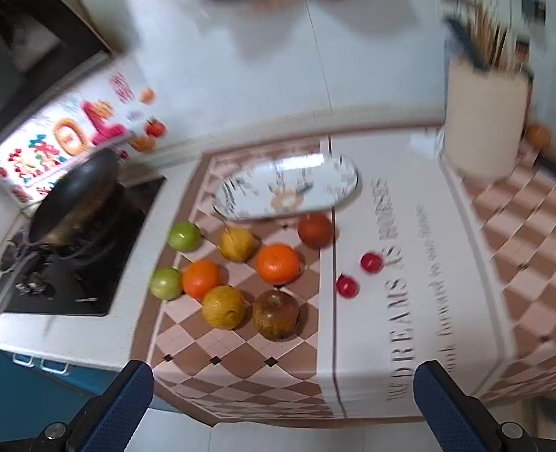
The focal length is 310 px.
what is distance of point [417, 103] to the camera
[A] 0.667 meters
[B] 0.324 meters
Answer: A
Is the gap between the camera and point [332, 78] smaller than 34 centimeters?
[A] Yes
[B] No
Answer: B
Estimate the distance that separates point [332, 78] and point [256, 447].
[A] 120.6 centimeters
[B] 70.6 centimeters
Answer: A
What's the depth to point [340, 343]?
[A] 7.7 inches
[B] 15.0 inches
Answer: B
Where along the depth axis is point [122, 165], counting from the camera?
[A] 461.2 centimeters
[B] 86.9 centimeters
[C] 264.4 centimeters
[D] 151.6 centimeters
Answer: B
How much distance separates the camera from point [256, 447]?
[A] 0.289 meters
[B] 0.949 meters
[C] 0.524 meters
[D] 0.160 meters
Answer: B
